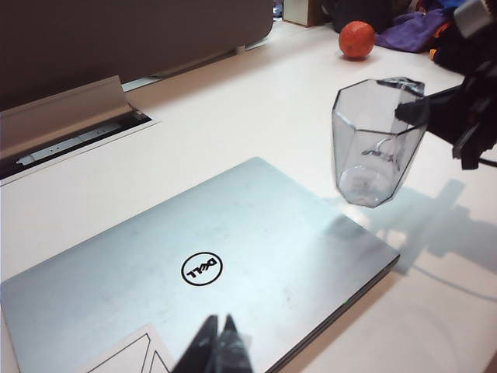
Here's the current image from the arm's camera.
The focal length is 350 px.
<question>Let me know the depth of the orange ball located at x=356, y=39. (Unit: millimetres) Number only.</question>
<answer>751</answer>
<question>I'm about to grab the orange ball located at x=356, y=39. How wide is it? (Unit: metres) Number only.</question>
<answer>0.077</answer>
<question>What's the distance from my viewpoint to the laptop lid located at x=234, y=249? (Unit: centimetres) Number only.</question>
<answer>35.9</answer>
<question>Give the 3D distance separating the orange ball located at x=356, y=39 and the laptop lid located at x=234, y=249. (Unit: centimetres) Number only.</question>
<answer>59.3</answer>
